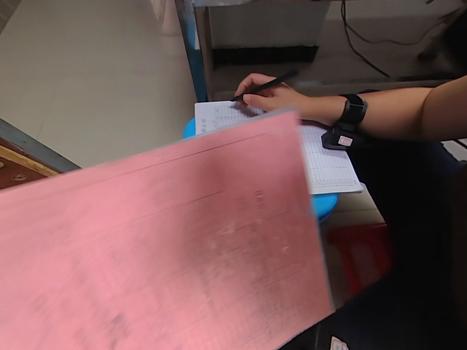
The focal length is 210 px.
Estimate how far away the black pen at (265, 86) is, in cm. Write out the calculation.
Edge pixels: (233, 101), (298, 70)
True span across the line of sight ≈ 13.3 cm
Span in the image = √((298 − 233)² + (101 − 70)²) = 72 px
Distance from the camera = focal length × true span ÷ span in the image = 210 × 13.3 ÷ 72 = 38.8 cm
